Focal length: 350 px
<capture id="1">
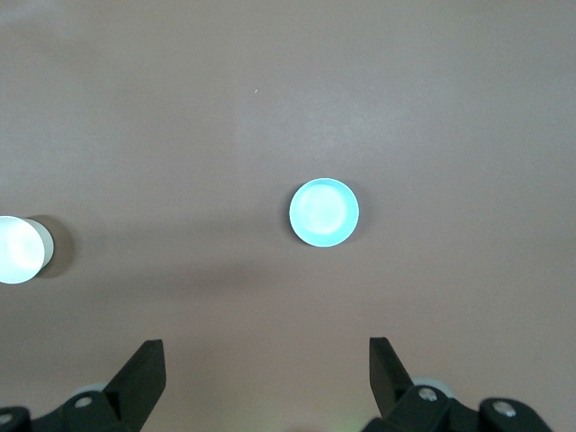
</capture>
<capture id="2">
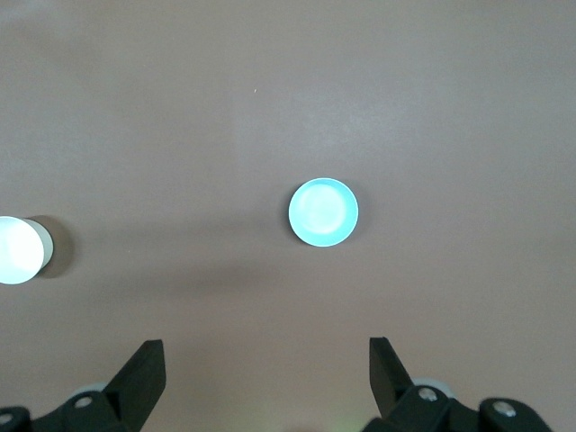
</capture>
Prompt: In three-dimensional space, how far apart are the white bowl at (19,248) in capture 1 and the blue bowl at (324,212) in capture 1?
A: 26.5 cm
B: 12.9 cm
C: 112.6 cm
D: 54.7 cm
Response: D: 54.7 cm

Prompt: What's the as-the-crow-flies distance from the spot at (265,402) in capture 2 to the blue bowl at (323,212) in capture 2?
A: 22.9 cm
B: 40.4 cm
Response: B: 40.4 cm

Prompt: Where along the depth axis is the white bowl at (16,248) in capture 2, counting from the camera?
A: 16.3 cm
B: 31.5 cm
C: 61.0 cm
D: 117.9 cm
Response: C: 61.0 cm

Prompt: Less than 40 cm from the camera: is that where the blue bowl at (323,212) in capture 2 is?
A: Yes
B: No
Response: B: No

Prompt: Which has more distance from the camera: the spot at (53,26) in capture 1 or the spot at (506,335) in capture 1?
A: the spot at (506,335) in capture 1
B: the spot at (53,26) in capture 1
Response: A: the spot at (506,335) in capture 1

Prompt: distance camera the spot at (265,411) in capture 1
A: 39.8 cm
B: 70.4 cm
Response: B: 70.4 cm

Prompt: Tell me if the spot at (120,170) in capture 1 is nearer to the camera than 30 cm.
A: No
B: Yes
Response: A: No

